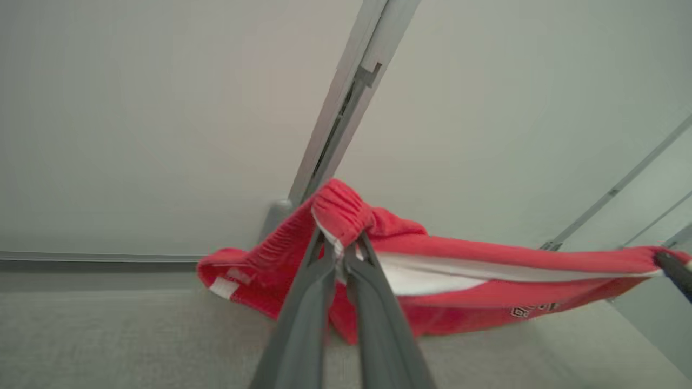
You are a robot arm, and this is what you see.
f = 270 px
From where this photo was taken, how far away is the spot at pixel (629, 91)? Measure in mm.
602
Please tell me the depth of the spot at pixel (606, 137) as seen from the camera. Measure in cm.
70.4
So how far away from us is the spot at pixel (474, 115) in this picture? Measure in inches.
19.6
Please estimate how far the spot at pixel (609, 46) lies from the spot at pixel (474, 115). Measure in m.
0.311
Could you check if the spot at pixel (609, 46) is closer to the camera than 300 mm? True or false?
false
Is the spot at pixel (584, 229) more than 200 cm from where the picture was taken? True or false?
false
